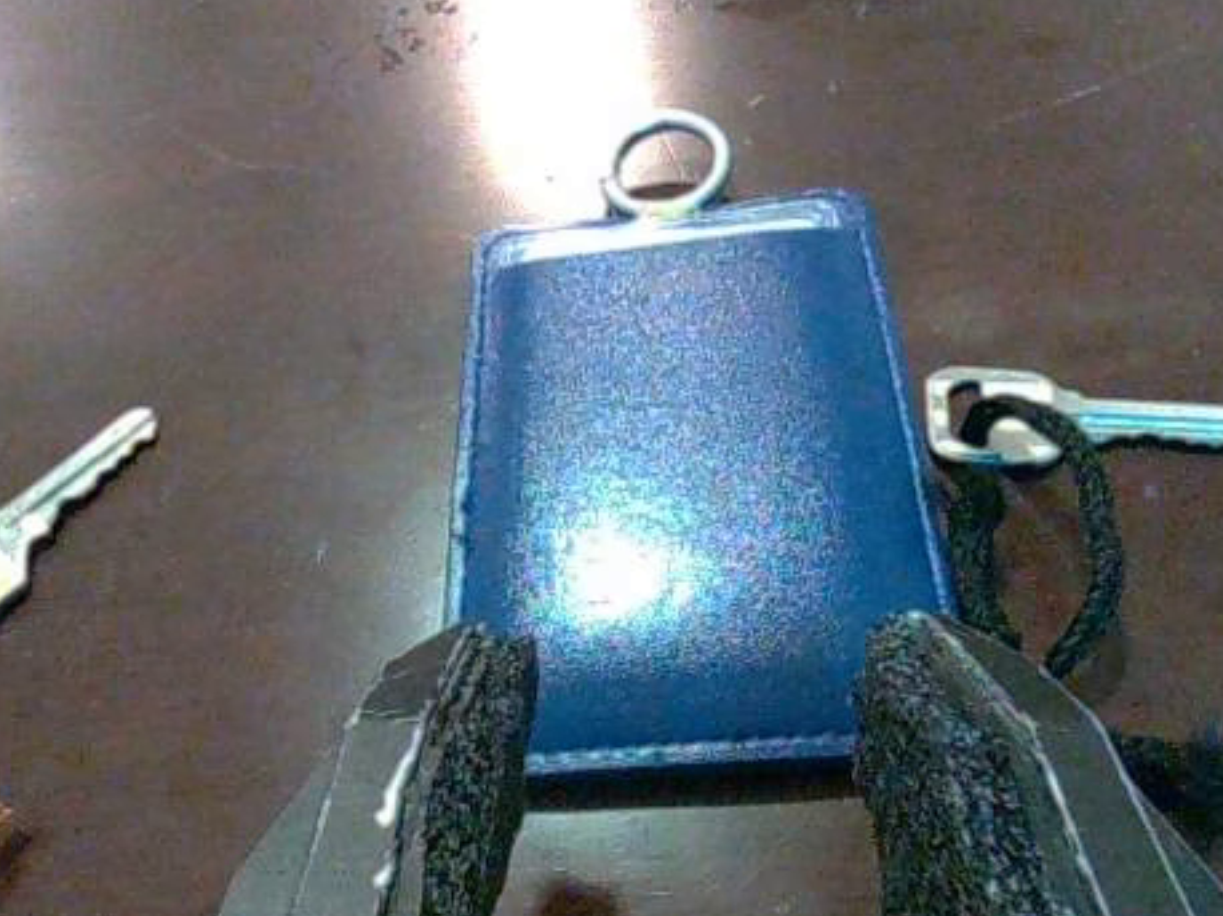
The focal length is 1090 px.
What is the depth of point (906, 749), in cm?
9.2
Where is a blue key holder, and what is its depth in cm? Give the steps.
Pixel: (674, 479)
Opposite edges: (460, 454), (913, 425)
Span in pixels = √((913 - 460)² + (454 - 425)²) = 454 px
Real span ≈ 6.7 cm
Distance = focal length × real span / span in pixels = 1090 × 6.7 / 454 = 16.1 cm
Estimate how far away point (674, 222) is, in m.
0.18
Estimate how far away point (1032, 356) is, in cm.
16.8
